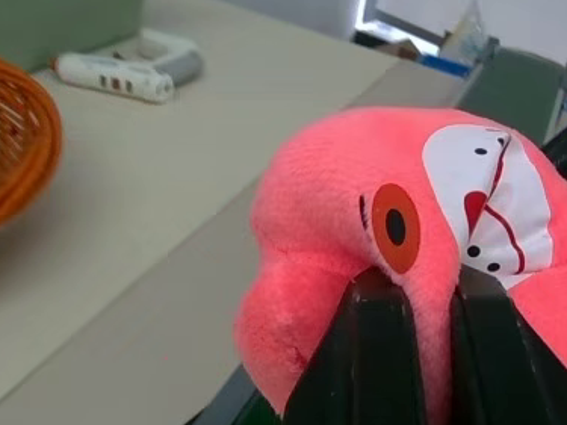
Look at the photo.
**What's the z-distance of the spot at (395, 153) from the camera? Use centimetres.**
9.9 centimetres

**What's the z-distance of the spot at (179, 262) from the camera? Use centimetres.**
41.1 centimetres

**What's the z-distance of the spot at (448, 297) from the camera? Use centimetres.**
8.4 centimetres

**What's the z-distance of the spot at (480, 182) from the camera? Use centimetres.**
10.4 centimetres

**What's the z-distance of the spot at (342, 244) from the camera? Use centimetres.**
9.6 centimetres

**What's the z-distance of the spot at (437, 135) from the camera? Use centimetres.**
10.5 centimetres

